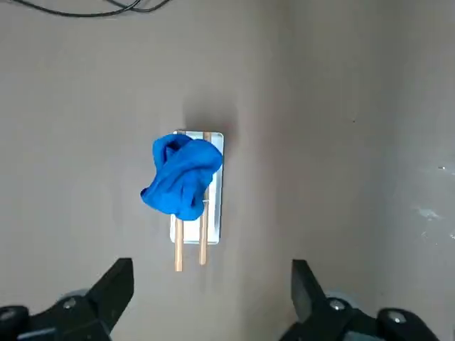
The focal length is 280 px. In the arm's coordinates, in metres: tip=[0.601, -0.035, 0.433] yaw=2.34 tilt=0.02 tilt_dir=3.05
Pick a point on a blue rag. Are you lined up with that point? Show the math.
Blue rag: at (187, 163)
Spot straight below the gripper: (224, 175)
Offset right in the image ≈ -0.054 m
Offset up in the image ≈ 0.038 m
Image right, in the arm's axes = (cos(yaw), sin(yaw)) = (cos(2.34), sin(2.34)) = (-0.696, 0.718)
Image up, in the arm's axes = (-sin(yaw), cos(yaw)) = (-0.718, -0.696)
Move = offset right * image right + offset up * image up = -0.054 * (-0.696, 0.718) + 0.038 * (-0.718, -0.696) = (0.010, -0.065) m
New position = tip + move = (0.601, -0.035) + (0.010, -0.065) = (0.611, -0.100) m
Distance to move = sqrt(0.010^2 + (-0.065)^2) = 0.066 m
Lined up (within 0.02 m)? 0.066 >= 0.02, so no
